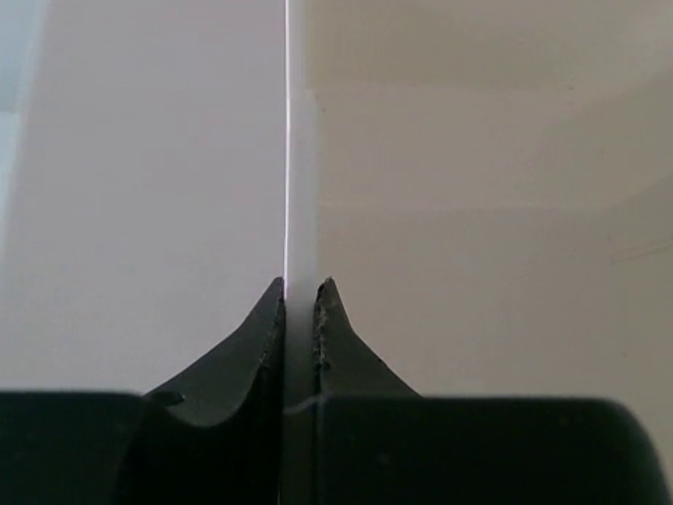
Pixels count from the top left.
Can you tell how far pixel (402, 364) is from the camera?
About 22.3 centimeters from the camera.

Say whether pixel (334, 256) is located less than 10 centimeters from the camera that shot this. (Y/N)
N.

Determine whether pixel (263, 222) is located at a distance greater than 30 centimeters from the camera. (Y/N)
Y.

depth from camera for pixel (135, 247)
That's 55.1 centimeters.

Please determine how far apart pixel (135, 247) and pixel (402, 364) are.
Estimated: 39.8 centimeters.

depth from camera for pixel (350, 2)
Depth: 19.9 centimeters.

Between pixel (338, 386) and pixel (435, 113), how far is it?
Looks like 17.3 centimeters.

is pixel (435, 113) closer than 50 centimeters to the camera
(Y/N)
Y.

